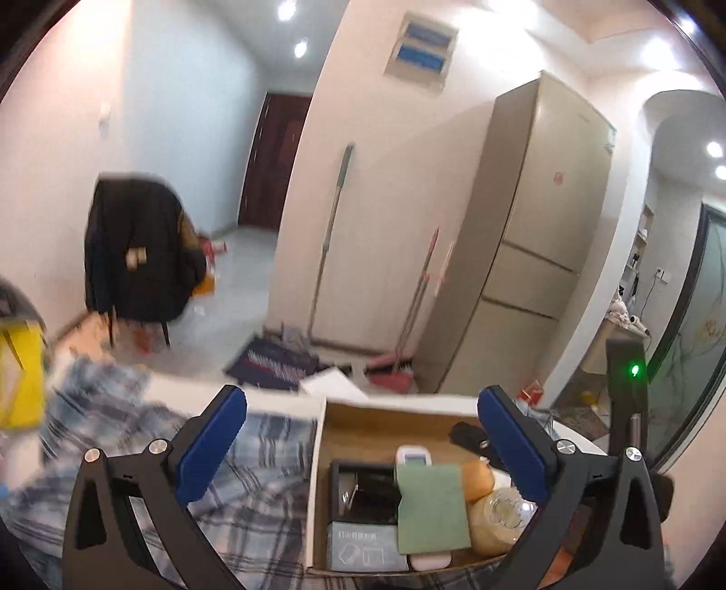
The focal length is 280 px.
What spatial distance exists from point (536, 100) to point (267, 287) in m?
2.318

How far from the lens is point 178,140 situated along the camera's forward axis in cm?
168.7

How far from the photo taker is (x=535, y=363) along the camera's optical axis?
1265mm

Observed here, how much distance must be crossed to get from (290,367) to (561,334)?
5.264 ft

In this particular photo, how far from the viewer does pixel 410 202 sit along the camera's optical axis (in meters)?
1.387

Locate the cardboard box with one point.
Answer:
[386, 415]

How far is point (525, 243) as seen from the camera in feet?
3.261

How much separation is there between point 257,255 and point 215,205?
90.8 centimetres

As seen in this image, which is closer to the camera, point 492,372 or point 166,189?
point 166,189

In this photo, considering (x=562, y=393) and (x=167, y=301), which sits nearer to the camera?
(x=167, y=301)

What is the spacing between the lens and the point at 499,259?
1026 millimetres

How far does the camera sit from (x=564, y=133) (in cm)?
77.4

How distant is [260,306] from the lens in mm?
2014

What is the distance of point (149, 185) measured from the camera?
84.6cm

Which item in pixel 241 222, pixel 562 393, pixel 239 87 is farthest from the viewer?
pixel 241 222

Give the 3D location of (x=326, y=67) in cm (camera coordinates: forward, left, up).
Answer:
(105.3, 19.5, 124.9)

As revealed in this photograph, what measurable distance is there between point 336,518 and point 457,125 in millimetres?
1628

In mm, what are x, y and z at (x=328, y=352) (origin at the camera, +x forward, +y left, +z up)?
(1670, 212, -282)
